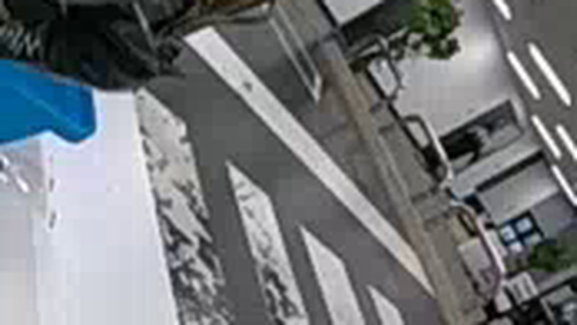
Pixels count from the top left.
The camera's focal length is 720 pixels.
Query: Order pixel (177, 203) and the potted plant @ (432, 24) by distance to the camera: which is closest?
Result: pixel (177, 203)
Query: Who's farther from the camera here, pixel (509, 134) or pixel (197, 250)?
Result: pixel (509, 134)
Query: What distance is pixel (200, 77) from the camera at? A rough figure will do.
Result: 4.0 meters
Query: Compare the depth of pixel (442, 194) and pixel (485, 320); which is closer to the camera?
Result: pixel (485, 320)
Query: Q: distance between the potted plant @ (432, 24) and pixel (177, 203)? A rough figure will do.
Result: 5.9 meters
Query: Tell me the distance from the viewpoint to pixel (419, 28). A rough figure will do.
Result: 8.1 meters
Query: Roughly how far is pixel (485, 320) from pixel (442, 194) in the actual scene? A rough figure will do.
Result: 1.8 meters
